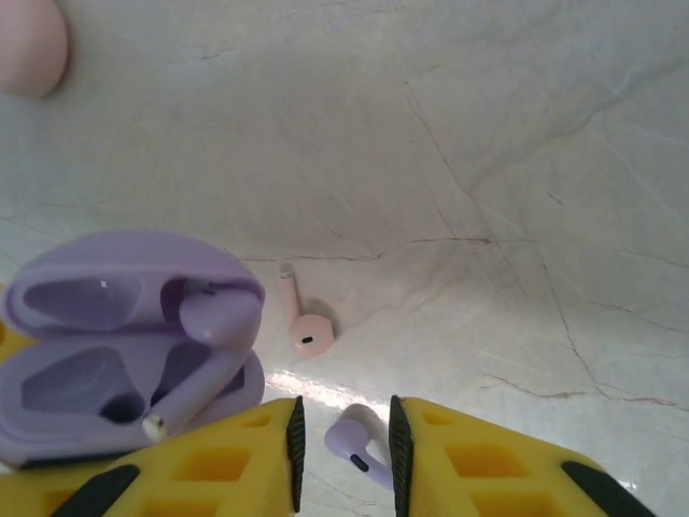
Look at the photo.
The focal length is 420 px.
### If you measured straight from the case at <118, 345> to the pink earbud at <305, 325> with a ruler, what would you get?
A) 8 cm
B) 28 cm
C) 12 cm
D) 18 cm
A)

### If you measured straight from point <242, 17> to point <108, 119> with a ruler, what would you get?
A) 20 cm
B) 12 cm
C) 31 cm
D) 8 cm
D)

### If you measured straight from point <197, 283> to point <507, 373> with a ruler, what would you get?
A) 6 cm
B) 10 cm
B)

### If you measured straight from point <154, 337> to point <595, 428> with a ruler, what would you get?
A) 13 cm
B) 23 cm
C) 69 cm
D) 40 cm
A)

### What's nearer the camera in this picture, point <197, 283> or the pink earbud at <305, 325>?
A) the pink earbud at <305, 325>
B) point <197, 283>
B)

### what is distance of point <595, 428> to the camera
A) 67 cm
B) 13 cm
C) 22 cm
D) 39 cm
B)

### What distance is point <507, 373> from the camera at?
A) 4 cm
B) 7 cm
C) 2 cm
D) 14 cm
D)

